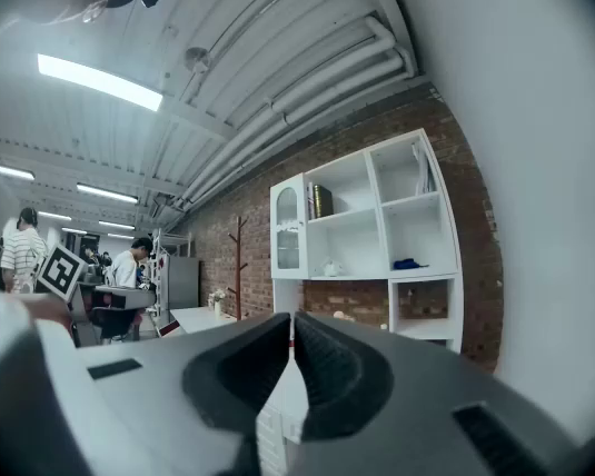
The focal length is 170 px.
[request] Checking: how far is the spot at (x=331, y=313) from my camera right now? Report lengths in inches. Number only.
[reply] 44.5
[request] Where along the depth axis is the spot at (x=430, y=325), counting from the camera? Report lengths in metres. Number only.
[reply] 0.639
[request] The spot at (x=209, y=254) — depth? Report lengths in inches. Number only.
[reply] 96.3
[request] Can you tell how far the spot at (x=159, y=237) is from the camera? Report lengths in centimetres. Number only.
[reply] 254.3
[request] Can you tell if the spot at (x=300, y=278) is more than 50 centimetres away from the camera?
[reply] Yes.
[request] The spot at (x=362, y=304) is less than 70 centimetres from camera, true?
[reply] No.
